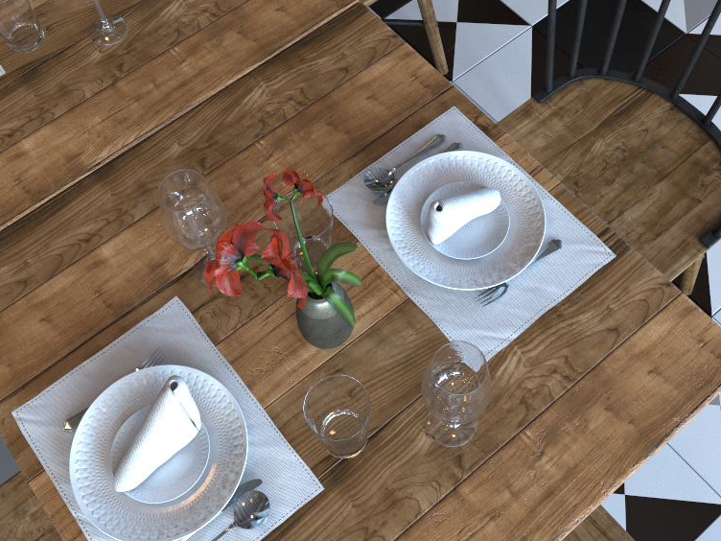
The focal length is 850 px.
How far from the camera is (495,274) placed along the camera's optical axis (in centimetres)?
121

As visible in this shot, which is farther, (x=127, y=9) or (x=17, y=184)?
(x=127, y=9)

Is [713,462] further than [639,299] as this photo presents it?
Yes

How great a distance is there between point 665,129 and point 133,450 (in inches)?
45.7

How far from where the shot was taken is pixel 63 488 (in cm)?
112

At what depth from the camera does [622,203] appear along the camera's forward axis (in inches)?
62.4

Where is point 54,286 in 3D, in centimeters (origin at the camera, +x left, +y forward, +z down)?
(45, 125, 2)

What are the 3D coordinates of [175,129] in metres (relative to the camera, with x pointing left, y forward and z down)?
(0.30, 1.36, -0.23)

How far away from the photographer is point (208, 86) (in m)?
1.39

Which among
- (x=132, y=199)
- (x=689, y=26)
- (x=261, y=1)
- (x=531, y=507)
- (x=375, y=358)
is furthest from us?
(x=689, y=26)

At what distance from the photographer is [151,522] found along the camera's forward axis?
3.57ft

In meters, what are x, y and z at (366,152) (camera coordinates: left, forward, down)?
(-0.01, 1.32, -0.19)

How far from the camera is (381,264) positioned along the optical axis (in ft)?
4.05

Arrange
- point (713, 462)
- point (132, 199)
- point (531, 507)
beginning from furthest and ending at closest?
point (713, 462) → point (132, 199) → point (531, 507)

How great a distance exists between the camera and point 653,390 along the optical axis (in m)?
1.13

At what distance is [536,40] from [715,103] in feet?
2.83

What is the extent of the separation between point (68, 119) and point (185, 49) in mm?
226

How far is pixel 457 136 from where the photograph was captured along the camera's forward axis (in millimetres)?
1322

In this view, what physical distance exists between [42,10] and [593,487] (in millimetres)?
1197

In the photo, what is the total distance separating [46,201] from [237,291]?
1.75ft

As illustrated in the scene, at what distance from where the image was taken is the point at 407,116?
52.9 inches

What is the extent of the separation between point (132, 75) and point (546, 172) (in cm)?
70

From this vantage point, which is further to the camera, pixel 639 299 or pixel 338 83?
pixel 338 83
